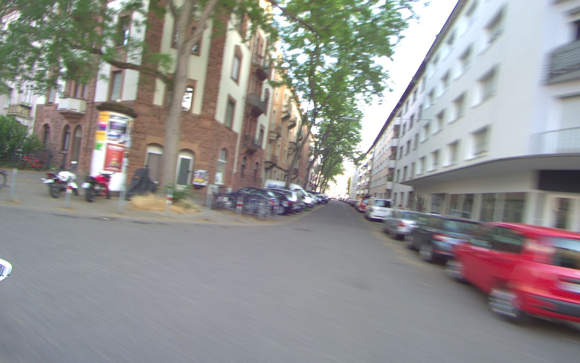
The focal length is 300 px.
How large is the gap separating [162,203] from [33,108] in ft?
78.7

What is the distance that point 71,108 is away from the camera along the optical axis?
851 inches

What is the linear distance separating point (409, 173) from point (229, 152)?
18143 mm

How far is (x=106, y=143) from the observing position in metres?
13.4

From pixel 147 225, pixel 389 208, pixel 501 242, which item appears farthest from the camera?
pixel 389 208

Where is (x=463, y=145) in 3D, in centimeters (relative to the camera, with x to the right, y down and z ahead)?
(962, -237, 1664)

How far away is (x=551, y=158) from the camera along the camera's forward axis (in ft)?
27.6

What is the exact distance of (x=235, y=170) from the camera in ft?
85.5

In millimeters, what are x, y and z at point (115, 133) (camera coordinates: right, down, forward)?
(-7982, -2441, 13526)

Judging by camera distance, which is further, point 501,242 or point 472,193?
point 472,193

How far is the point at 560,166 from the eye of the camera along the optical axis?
9114 mm

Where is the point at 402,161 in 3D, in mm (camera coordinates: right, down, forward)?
(13003, -3155, 34875)

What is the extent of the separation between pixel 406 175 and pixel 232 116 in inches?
742

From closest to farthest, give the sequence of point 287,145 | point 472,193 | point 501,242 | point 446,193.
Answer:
point 501,242 < point 472,193 < point 446,193 < point 287,145

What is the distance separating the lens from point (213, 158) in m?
21.7

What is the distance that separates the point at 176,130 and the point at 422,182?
56.0 feet

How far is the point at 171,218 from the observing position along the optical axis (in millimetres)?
10955

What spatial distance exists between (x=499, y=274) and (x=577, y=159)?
5.54 meters

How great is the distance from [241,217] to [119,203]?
206 inches

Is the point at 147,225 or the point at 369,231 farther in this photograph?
the point at 369,231

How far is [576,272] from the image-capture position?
4.24 metres

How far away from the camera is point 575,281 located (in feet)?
13.8

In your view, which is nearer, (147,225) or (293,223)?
(147,225)
